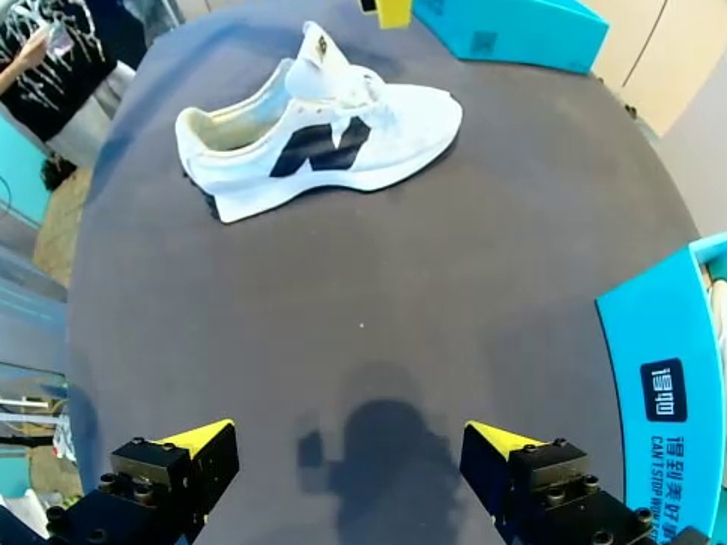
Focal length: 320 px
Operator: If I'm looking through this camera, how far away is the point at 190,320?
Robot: Roughly 280 mm.
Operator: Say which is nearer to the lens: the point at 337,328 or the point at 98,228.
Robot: The point at 337,328.
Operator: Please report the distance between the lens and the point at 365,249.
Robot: Roughly 296 mm.
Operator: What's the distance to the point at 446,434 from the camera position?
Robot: Roughly 233 mm.
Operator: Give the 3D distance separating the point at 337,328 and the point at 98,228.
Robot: Roughly 384 mm.
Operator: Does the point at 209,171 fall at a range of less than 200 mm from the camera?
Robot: No.
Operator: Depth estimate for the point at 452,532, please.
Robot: Roughly 198 mm.
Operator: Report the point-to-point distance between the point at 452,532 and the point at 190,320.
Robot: Roughly 323 mm.
